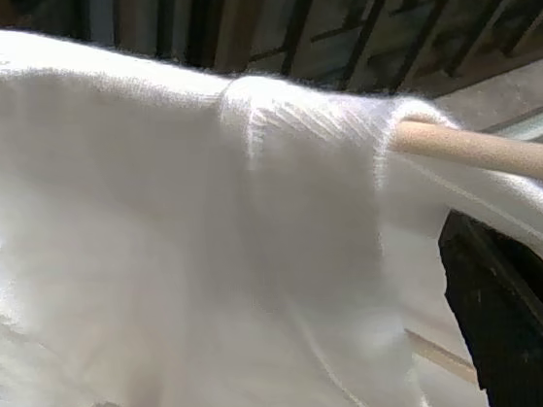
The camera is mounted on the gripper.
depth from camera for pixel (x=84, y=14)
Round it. Approximately 70cm.
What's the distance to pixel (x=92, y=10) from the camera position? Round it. It's about 70cm away.
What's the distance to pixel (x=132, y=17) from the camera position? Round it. Roughly 72cm from the viewpoint.
